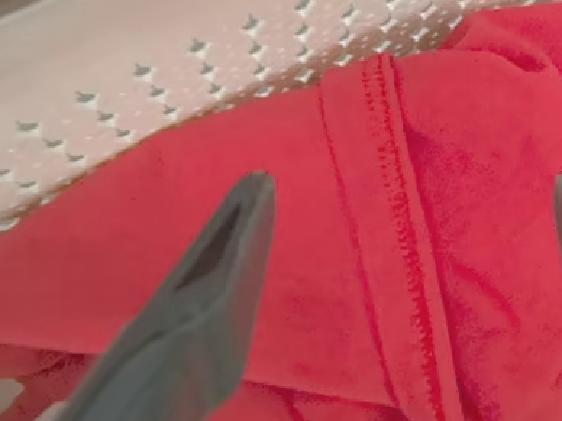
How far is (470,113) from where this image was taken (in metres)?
0.18

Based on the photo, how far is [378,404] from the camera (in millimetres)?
187

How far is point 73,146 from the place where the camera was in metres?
0.18

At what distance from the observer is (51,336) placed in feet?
0.58

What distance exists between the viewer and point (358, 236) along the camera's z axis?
7.23 inches

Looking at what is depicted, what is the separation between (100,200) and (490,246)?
0.327 ft

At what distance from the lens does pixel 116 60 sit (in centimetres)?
15.8

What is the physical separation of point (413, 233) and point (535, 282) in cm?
3.6

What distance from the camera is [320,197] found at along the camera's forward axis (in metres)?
0.19

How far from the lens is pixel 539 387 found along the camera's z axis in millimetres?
179

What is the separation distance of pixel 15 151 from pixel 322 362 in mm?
89

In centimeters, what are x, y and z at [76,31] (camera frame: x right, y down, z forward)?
(-3.9, -3.5, 14.4)

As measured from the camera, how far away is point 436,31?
20.1cm

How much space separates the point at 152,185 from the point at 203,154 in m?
0.01

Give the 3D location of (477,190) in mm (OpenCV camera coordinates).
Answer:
(52, -5, 180)

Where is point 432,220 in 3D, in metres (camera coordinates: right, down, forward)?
(0.040, 0.003, 0.182)
